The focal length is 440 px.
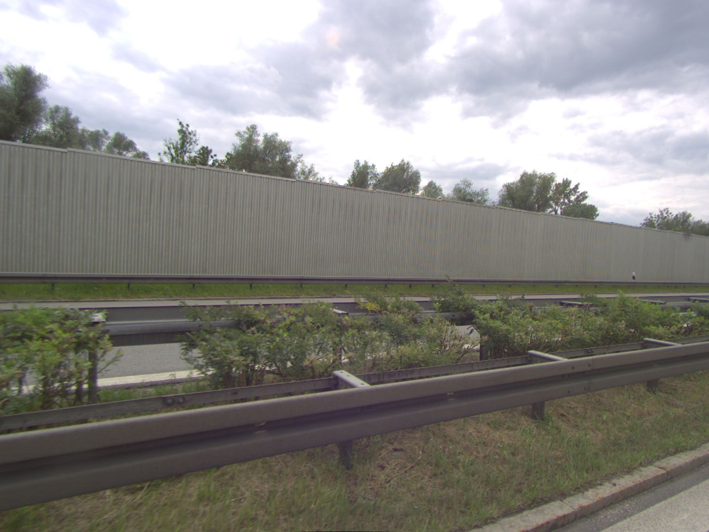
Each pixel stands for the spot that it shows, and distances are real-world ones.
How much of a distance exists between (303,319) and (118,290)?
1147cm

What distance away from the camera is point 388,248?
20839mm

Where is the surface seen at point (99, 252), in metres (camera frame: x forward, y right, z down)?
(14.63, -8.62, -0.45)

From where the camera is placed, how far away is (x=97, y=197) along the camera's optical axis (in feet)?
47.6

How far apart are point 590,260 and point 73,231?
29.8 m

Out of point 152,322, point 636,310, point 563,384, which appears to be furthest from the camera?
point 636,310

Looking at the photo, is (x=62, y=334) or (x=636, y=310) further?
(x=636, y=310)

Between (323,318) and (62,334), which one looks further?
(323,318)

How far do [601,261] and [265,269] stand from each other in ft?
80.6

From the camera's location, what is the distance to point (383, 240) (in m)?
20.6

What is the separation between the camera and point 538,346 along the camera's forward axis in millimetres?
4433

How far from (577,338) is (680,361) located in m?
0.99

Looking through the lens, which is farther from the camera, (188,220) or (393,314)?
(188,220)

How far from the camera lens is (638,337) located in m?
5.30

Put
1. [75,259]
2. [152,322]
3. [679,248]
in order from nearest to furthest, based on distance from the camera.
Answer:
[152,322] < [75,259] < [679,248]

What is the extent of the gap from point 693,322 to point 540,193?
6598cm

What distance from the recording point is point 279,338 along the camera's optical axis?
334cm

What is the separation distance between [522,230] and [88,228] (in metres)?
22.0

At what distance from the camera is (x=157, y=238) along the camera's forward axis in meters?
15.5

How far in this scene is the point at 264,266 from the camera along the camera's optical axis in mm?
17683

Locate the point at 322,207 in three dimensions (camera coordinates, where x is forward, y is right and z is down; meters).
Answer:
(18.89, -1.39, -2.45)

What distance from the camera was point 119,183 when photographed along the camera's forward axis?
48.6ft

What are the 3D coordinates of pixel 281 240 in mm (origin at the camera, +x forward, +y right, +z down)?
(17993, -3019, -1005)
